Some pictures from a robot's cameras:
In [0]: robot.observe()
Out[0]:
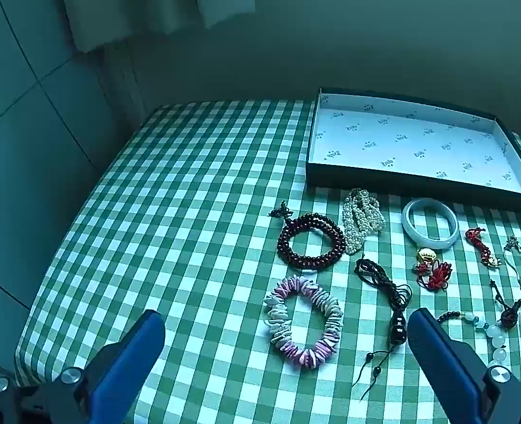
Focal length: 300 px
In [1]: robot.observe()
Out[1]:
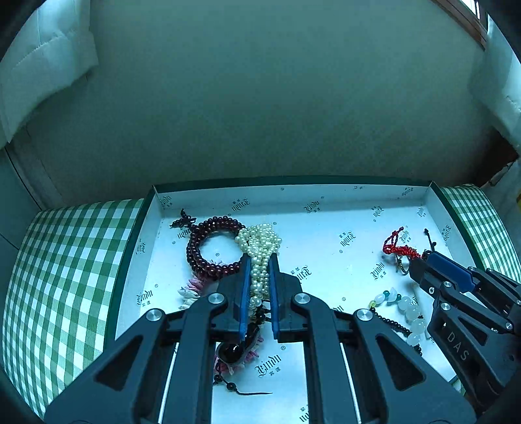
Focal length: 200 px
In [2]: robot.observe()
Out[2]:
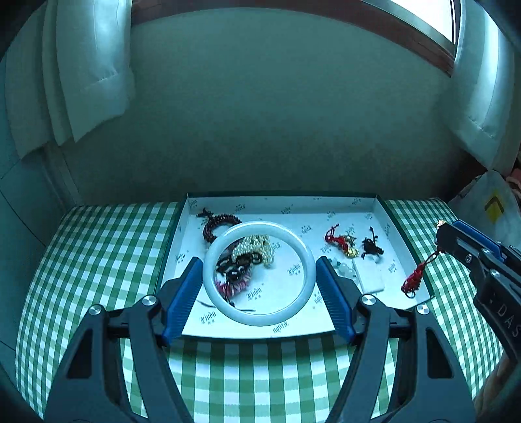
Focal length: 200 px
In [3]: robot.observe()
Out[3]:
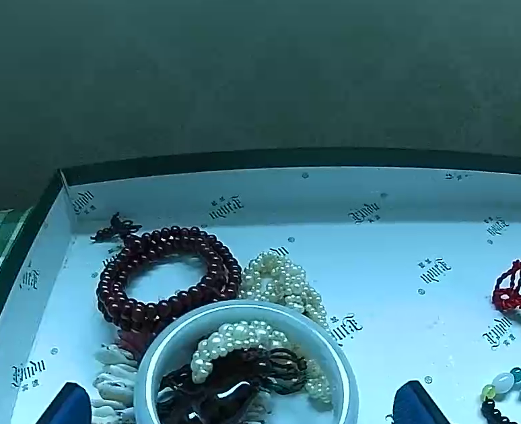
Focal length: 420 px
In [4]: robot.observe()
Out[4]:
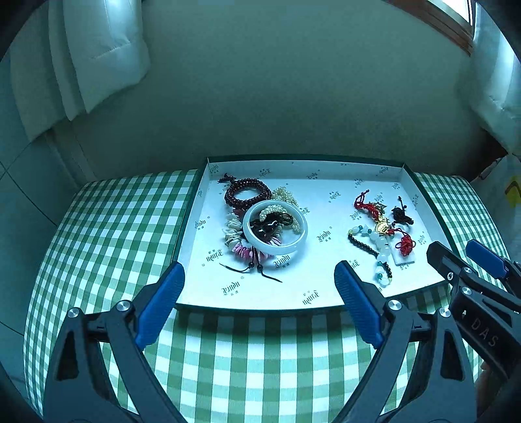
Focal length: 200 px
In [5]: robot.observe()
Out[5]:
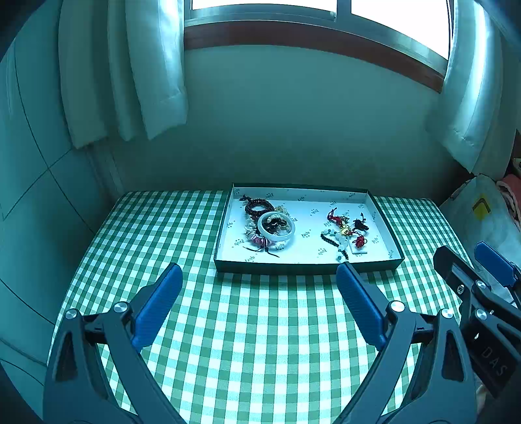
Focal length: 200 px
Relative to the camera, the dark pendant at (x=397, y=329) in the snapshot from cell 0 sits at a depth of 210 millimeters.
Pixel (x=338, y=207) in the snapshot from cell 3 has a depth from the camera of 211 millimeters.
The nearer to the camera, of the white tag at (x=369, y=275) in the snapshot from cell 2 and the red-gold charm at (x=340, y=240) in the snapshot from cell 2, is the white tag.
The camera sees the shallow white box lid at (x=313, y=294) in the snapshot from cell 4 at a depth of 178 millimeters.
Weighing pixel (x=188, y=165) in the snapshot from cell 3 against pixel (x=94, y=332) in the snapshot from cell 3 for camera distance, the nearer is pixel (x=94, y=332) in the snapshot from cell 3.
